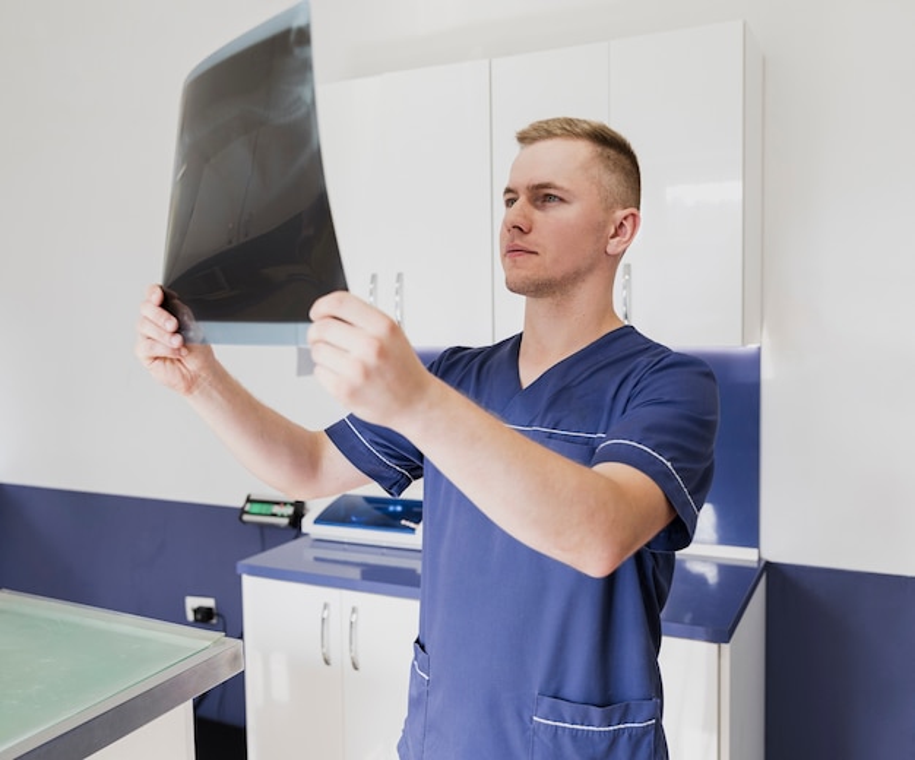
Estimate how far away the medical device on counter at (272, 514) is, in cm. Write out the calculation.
Edges: (241, 508), (304, 516)
Real span ≈ 19.5 cm
Span in the image = √((304 − 241)² + (516 − 508)²) = 64 px
Focal length ≈ 960 px
Distance from the camera = focal length × real span ÷ span in the image = 960 × 19.5 ÷ 64 = 292.5 cm
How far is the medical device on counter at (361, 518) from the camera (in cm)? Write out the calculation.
Edges: (304, 516), (422, 525)
Real span ≈ 32.5 cm
Span in the image = √((422 − 304)² + (525 − 516)²) = 118 px
Distance from the camera = focal length × real span ÷ span in the image = 960 × 32.5 ÷ 118 = 264.4 cm
